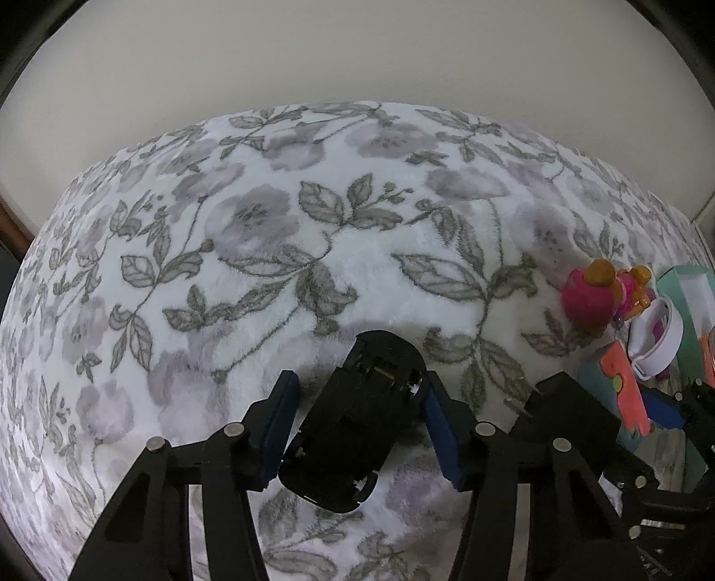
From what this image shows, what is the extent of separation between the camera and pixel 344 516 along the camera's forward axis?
96mm

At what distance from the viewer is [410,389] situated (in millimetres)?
101

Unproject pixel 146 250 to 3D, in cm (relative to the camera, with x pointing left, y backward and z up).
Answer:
(16.1, -16.3, 4.4)

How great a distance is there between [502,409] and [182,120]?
46.8 centimetres

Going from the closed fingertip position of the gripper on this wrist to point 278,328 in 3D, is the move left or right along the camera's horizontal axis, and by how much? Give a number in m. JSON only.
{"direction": "left", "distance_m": 0.039}

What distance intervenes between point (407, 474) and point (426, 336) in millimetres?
67

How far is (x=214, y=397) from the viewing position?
11.9 centimetres

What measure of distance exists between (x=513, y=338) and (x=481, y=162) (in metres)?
0.16

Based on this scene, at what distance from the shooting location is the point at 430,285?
0.14 metres

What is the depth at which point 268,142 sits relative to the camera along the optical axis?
210 mm

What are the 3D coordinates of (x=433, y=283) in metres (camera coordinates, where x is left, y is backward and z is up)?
(-0.042, -0.144, 0.013)

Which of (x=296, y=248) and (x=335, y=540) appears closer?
(x=335, y=540)

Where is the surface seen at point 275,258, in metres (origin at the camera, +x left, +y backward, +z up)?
(0.047, -0.153, 0.028)

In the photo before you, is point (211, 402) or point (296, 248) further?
point (296, 248)

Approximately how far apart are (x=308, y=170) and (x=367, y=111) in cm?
11.4

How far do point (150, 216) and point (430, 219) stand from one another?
22.5 cm

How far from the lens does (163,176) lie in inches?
8.02

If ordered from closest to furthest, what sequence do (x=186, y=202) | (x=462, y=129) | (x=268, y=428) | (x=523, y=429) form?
(x=268, y=428), (x=523, y=429), (x=186, y=202), (x=462, y=129)

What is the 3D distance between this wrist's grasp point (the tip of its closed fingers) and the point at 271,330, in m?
0.05

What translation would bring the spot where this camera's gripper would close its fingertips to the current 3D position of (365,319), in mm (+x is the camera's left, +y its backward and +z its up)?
(-5, -6, 29)

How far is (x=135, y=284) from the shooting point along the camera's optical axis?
15.0cm

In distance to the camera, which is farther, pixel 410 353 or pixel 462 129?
pixel 462 129

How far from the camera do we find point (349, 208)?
168mm

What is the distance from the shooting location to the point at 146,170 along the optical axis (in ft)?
0.71

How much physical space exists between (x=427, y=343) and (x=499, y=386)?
0.04 m

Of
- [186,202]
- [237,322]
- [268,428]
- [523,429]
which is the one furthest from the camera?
[186,202]

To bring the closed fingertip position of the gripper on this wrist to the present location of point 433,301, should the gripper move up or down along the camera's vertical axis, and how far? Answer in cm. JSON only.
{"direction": "up", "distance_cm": 3.8}
